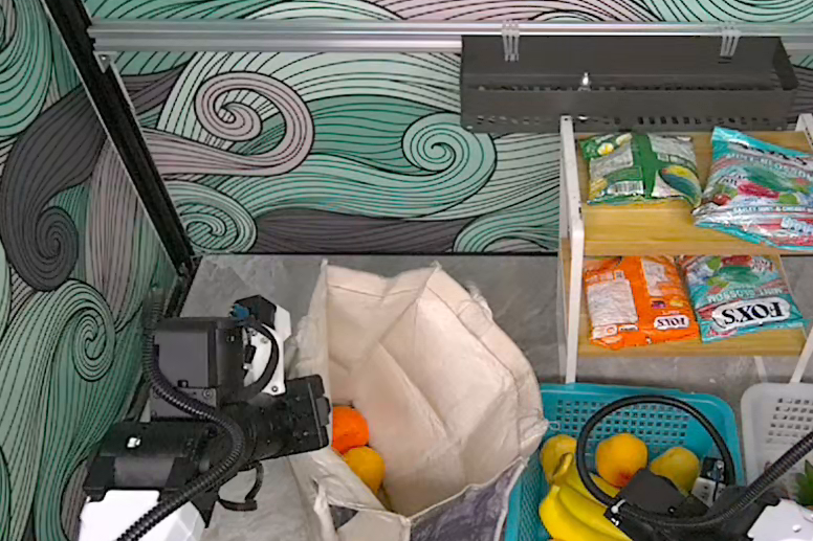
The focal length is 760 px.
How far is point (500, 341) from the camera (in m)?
0.90
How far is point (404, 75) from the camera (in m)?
1.02
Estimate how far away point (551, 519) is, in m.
0.89
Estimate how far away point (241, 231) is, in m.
1.24
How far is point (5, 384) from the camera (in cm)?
85.0
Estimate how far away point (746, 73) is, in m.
0.96
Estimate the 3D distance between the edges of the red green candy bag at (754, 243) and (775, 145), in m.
0.13
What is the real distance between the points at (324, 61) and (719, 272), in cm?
59.1
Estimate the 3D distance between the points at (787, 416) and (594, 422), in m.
0.30
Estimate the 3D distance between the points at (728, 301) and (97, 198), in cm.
84.6
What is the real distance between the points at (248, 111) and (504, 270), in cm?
44.2
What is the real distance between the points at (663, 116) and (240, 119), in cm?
59.5
